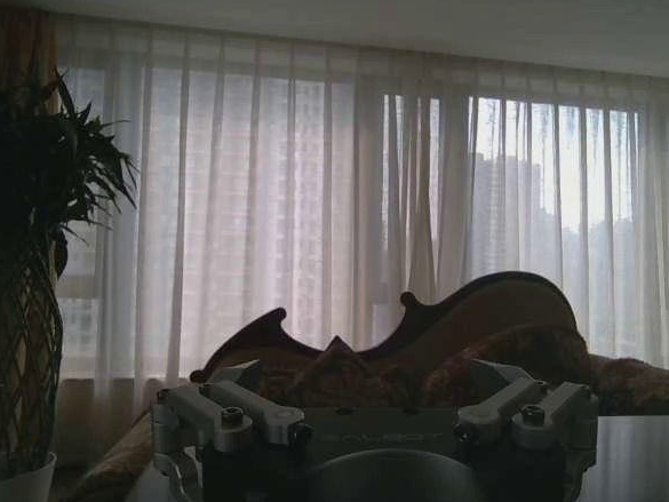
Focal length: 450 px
So how far away from us is the spot at pixel (161, 140) in this picture? Measure in feet. A rough figure will do. 8 ft.
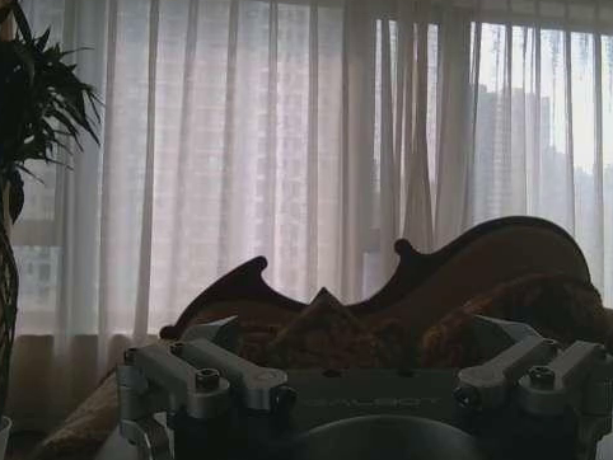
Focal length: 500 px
So how far away from us is the spot at pixel (181, 257) in this picture? Measure in feet. A rough figure will do. 8 ft.
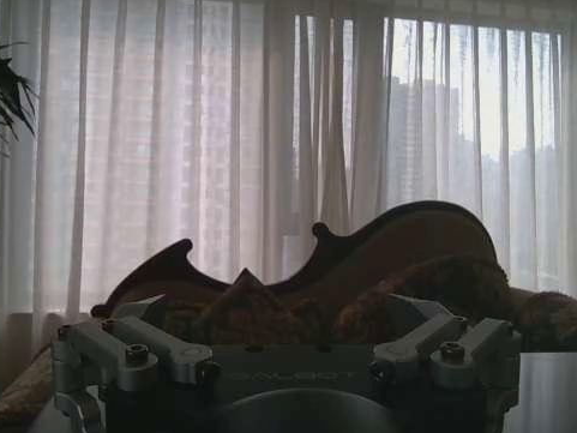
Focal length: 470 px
So how far away from us is the spot at pixel (263, 86) in this picture? Measure in feet. A rough figure will do. 8 ft.
